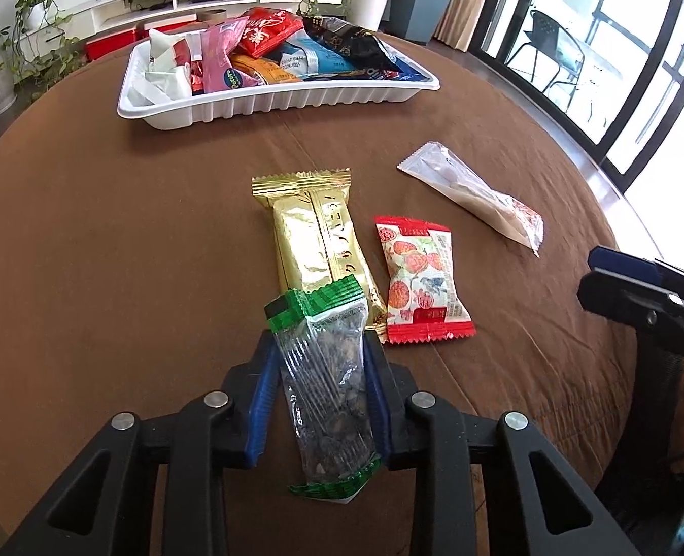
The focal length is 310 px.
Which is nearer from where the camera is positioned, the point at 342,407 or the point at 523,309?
the point at 342,407

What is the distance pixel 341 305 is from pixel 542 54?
2726 millimetres

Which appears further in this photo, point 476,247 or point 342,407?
point 476,247

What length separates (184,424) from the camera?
60mm

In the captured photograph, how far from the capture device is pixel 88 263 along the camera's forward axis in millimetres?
128

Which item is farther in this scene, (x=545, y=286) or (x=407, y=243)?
(x=545, y=286)

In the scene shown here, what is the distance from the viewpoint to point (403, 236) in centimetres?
15.3

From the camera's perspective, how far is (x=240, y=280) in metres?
0.142

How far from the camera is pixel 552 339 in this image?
0.157 metres

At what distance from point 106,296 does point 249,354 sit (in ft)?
0.259

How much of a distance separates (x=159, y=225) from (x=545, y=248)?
251 mm

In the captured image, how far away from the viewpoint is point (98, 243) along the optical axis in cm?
13.5

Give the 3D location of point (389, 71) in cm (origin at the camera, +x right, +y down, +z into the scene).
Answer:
(4.5, -17.9, 23.2)

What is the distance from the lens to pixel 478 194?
0.187 m

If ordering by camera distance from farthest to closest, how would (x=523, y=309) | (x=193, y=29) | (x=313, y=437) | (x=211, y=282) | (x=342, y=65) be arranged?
1. (x=193, y=29)
2. (x=342, y=65)
3. (x=523, y=309)
4. (x=211, y=282)
5. (x=313, y=437)

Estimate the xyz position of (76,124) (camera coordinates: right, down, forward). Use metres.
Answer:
(-0.234, -0.134, 0.179)

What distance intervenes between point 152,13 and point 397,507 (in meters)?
2.015

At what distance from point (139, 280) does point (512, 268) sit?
0.688 ft

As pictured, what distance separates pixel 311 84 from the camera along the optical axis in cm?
19.2

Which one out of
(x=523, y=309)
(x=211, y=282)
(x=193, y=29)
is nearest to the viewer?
(x=211, y=282)

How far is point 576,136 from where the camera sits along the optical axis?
1617 mm

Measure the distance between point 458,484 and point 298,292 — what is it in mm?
77

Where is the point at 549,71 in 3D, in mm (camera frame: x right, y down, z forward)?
(1632, -1525, 1621)
